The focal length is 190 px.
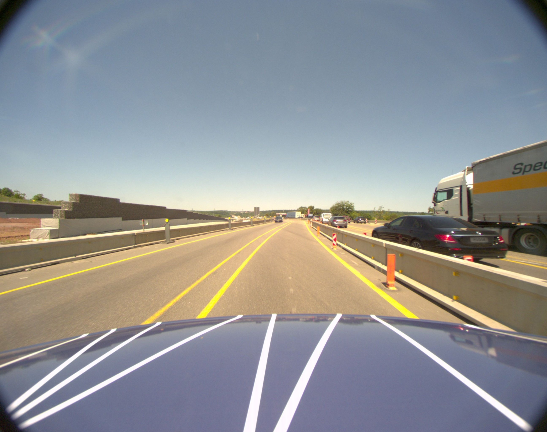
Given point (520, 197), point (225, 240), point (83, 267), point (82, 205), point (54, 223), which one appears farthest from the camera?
point (82, 205)

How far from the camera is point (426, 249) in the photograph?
5864mm

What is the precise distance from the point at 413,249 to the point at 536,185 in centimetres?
511

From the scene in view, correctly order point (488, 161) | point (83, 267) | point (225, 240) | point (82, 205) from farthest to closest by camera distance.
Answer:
point (82, 205) → point (225, 240) → point (488, 161) → point (83, 267)

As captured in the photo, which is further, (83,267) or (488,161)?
(488,161)

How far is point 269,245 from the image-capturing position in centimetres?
1071

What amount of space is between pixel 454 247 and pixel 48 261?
12.4 m

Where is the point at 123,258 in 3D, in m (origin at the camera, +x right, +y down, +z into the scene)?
(-6.37, 1.69, 8.11)

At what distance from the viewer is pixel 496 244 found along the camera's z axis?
5.00 meters

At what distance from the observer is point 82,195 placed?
77.7ft

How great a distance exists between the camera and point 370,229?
69.5ft

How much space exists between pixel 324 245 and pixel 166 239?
929cm

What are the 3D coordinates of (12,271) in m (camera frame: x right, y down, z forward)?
(-7.53, 1.53, 5.52)

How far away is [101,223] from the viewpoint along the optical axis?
26646 mm

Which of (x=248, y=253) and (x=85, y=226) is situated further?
(x=85, y=226)

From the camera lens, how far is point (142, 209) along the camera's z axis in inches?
1515

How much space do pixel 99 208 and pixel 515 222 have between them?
3863cm

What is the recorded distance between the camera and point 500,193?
7921 millimetres

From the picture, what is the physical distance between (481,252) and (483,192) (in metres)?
5.77

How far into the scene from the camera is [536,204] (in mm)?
6768

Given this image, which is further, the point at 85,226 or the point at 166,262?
the point at 85,226

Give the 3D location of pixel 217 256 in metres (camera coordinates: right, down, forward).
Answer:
(-2.40, 1.62, 8.10)

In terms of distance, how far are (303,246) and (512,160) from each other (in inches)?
356
